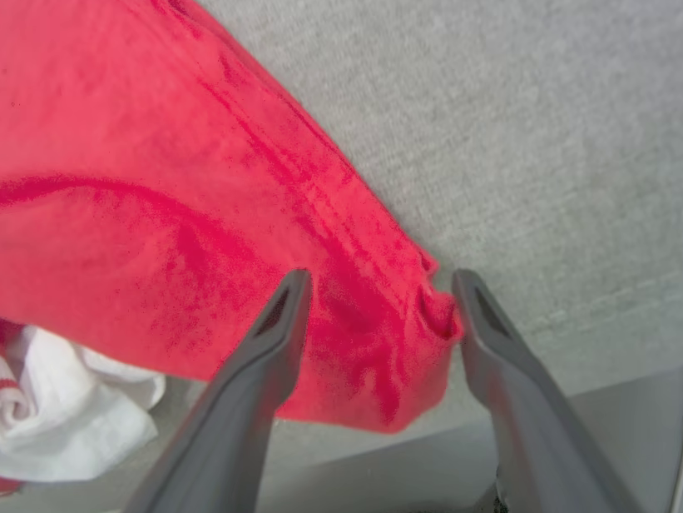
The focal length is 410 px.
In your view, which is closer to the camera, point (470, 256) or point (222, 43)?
point (470, 256)

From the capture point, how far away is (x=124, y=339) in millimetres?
146

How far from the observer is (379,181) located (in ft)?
0.410

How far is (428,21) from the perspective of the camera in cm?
12.1

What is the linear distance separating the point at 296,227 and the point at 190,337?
53 mm

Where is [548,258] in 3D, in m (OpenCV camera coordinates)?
(0.058, 0.000, 0.109)

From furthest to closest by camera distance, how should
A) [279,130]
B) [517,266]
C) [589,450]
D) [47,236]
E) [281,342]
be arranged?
1. [47,236]
2. [279,130]
3. [517,266]
4. [281,342]
5. [589,450]

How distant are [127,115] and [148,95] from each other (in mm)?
11

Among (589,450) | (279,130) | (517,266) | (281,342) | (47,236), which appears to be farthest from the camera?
(47,236)

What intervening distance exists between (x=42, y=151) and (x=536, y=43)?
17.8cm

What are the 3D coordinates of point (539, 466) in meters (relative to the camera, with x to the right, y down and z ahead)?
(0.031, 0.033, 0.061)

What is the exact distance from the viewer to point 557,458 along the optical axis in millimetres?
60

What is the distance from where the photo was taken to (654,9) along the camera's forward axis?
0.097 m

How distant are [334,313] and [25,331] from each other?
0.401ft

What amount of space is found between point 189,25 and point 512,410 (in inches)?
6.12

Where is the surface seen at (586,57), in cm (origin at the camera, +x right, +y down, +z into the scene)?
(6.6, -5.5, 10.4)

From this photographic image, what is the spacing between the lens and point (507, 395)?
0.073 metres

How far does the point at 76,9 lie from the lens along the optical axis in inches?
6.42

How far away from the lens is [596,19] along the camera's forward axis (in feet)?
0.337

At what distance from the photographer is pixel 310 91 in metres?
0.135

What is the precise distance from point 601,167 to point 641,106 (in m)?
0.020

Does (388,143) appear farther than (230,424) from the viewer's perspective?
Yes
